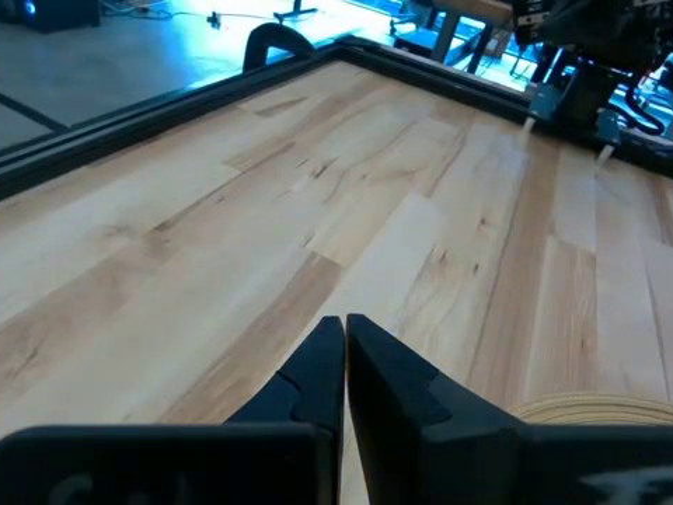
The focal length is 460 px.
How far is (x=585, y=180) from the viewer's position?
568 mm

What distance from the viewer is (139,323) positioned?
250 millimetres

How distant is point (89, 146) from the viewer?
35.5cm

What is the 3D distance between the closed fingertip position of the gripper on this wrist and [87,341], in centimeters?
18.5

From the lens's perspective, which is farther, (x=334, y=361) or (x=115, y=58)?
(x=115, y=58)

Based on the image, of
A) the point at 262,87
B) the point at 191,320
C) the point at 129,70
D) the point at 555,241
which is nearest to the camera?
the point at 191,320

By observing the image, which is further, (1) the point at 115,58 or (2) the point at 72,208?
(1) the point at 115,58

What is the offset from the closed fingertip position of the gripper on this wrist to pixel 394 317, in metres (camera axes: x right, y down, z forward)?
(0.037, 0.023, 0.195)

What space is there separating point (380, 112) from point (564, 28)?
8.36 inches

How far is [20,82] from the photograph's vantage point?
2.303m

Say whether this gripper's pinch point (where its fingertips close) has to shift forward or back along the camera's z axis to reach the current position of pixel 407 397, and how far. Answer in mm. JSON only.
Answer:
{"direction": "back", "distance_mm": 43}

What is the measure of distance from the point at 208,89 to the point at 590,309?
1.386ft

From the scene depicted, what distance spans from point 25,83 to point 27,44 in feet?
2.086

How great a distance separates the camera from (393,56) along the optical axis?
759 millimetres

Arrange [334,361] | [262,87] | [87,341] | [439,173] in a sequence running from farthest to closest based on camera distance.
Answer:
[262,87] → [439,173] → [87,341] → [334,361]

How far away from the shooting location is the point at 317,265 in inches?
12.85

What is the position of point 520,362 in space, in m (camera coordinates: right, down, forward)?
(0.118, 0.071, 0.301)

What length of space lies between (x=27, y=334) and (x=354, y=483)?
18.4 cm

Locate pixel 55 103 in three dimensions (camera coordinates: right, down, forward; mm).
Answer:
(-1445, -769, 2217)

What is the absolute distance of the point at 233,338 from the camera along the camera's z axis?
0.259 meters

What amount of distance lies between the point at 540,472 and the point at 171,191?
1.170ft

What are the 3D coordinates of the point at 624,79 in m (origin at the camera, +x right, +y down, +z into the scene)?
(0.373, -0.225, 0.620)

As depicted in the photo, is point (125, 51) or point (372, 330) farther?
point (125, 51)

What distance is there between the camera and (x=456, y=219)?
1.393 feet

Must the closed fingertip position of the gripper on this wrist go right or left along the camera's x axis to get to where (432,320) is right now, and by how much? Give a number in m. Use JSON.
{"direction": "right", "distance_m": 0.063}

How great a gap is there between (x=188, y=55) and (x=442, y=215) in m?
3.254

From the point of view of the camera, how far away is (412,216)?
409 mm
